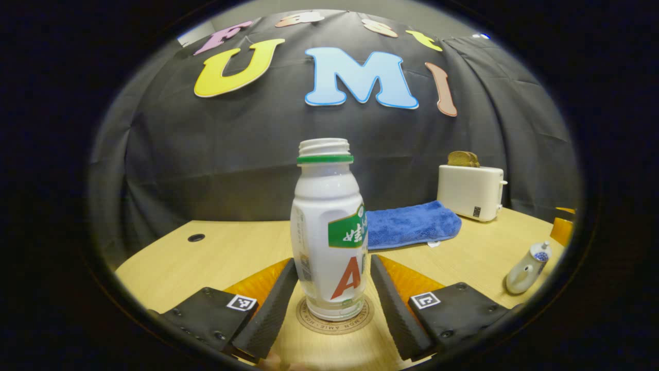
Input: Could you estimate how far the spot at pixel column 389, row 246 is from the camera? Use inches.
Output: 11.4in
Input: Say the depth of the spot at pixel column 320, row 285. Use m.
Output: 0.103m
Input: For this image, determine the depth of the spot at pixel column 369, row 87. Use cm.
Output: 41.0cm
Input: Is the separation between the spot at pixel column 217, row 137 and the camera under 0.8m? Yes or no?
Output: Yes
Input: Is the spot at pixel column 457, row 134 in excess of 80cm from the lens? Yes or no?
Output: No
